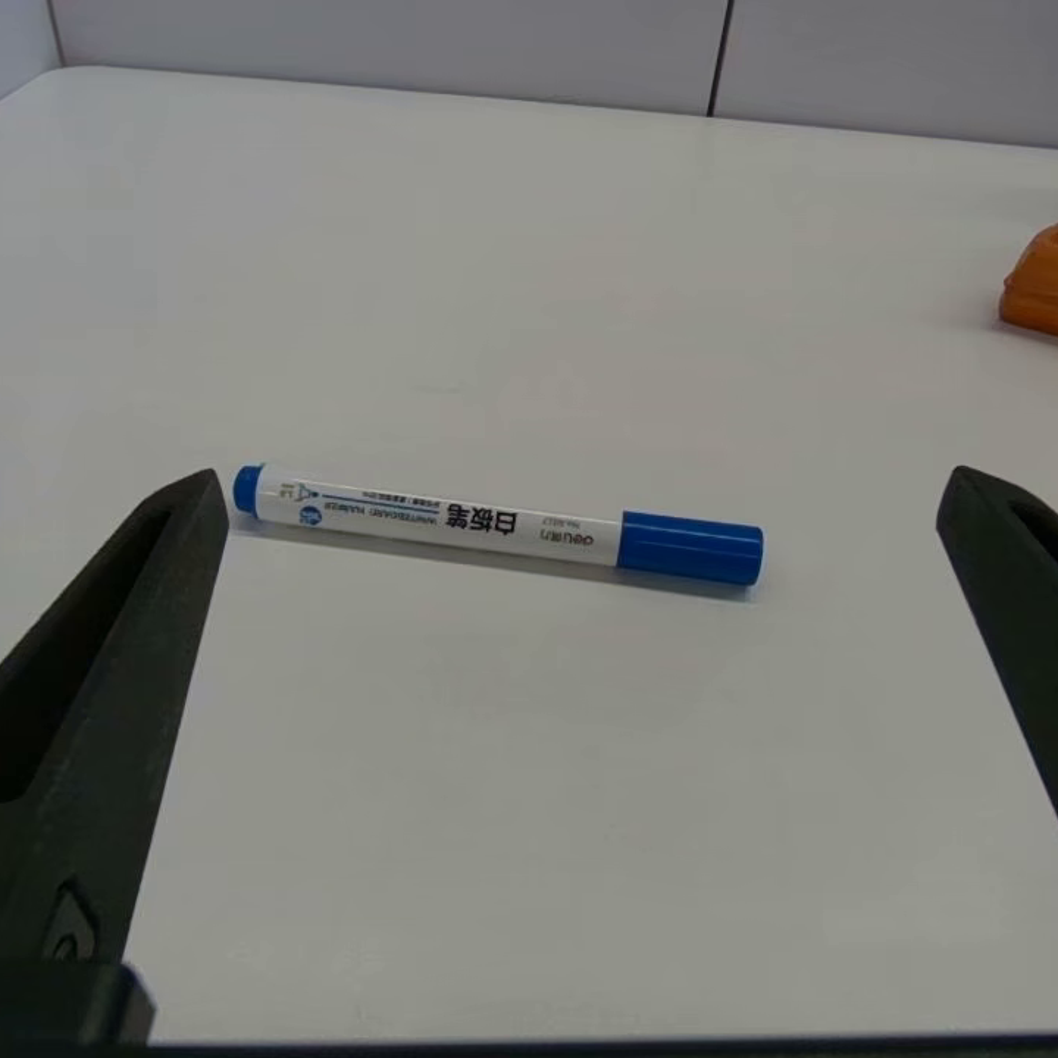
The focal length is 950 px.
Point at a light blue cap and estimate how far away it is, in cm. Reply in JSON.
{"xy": [669, 545], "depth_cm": 25.8}
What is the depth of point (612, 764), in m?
0.22
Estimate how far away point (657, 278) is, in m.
0.41
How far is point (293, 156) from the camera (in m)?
0.49
